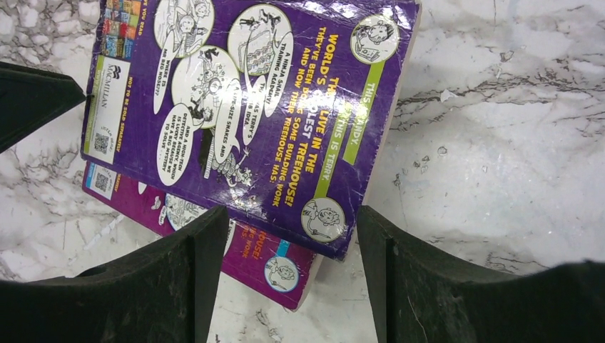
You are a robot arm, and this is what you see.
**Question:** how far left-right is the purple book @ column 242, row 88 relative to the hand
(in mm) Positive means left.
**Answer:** +27

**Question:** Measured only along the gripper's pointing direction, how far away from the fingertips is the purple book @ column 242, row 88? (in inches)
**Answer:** 2.5

